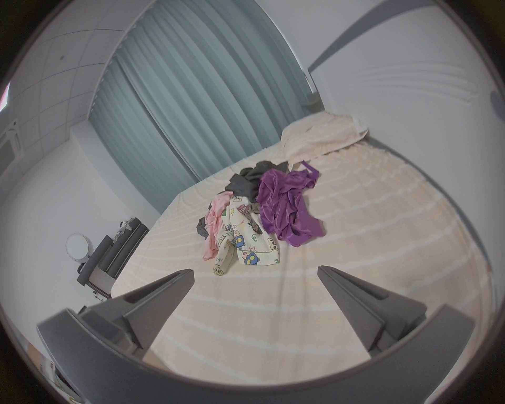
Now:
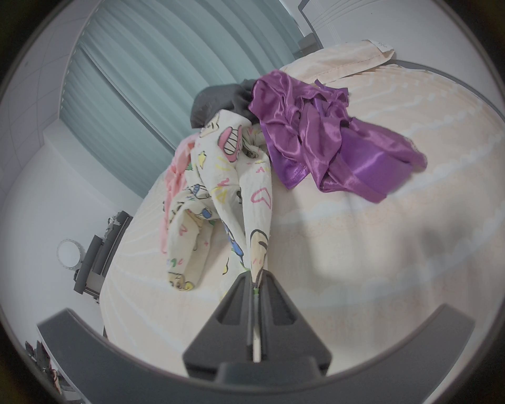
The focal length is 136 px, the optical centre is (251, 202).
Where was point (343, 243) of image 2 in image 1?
[280, 258]
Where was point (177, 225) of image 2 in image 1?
[223, 246]
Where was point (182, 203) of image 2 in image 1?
[225, 236]
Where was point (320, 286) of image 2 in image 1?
[270, 270]
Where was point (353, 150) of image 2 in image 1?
[291, 226]
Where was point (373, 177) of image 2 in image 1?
[294, 238]
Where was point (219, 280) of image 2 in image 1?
[236, 269]
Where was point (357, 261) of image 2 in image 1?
[283, 264]
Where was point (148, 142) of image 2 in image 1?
[171, 163]
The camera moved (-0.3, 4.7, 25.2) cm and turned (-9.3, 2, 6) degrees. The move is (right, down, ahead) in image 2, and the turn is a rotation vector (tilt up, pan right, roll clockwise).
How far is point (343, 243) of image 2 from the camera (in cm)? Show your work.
In image 1: (280, 258)
Lens distortion: too large to triangulate
Depth ≈ 9.7 cm
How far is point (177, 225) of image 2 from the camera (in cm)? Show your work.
In image 1: (223, 246)
Lens distortion: too large to triangulate
Depth ≈ 13.5 cm
